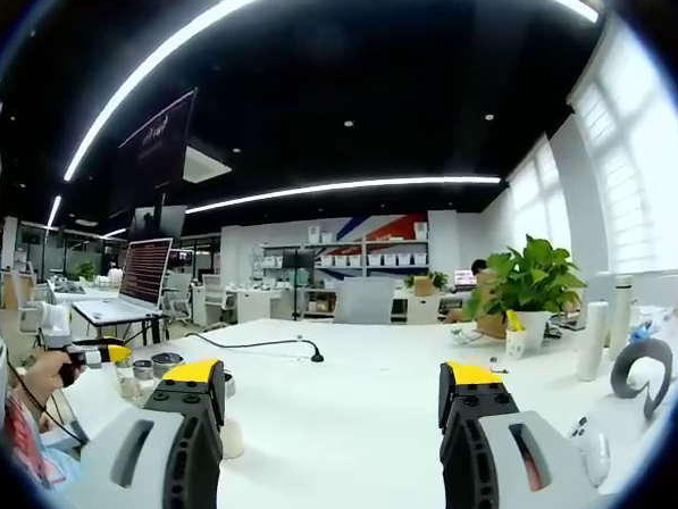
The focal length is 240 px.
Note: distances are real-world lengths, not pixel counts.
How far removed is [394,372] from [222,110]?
267.6 cm

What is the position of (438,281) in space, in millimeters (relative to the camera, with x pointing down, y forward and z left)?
(370, 3109, -1395)

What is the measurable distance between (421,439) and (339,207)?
5.385 metres

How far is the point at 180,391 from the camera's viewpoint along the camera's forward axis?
7.0 centimetres

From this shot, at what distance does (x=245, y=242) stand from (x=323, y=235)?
2.024 meters

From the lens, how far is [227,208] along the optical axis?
508.4 centimetres

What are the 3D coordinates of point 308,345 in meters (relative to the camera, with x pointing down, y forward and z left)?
(0.328, 0.805, 0.109)

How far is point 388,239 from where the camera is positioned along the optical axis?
5373 mm

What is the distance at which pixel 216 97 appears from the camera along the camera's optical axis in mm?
1738

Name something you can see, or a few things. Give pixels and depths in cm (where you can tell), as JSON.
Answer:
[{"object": "white cylinder", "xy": [593, 339]}, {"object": "potted plant", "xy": [528, 282], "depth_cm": 52.4}, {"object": "table", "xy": [346, 427], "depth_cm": 30.8}]

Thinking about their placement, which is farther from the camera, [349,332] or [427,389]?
[349,332]

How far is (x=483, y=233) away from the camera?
4887 millimetres

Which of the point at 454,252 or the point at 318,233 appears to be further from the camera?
the point at 318,233

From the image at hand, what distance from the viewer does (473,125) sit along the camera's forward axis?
7.313 feet

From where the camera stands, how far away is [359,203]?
17.348 ft

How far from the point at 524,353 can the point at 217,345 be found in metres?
0.995

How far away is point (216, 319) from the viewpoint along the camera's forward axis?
3795mm
